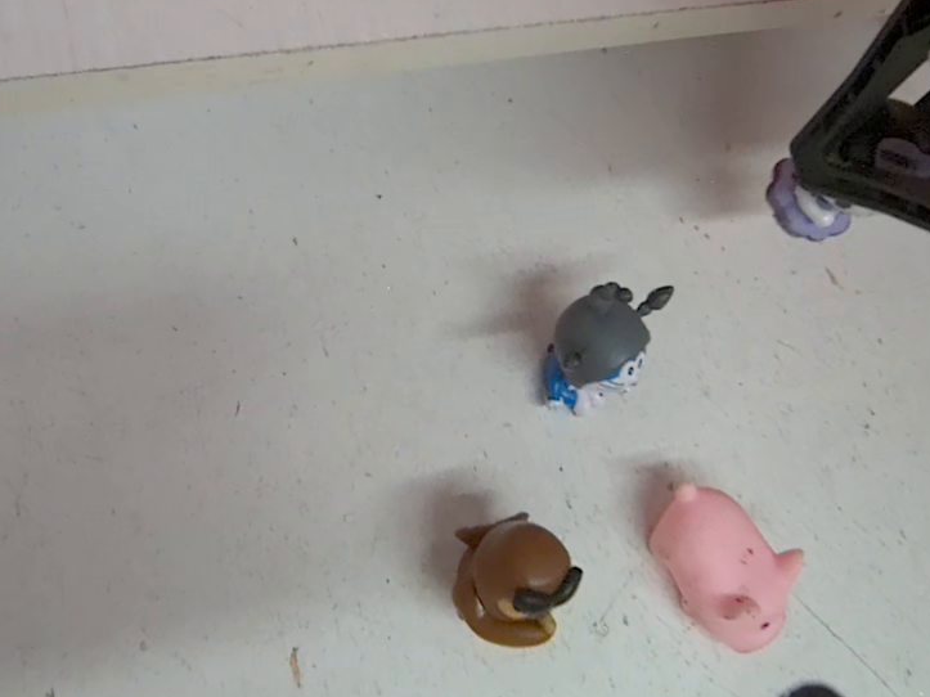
Left or right: which way does the brown figurine travel to reach the pink pig in this shot?
Answer:
right
Can you tell me if the brown figurine is too wide for a gripper that opens to 0.02m? (Y/N)
Answer:
Y.
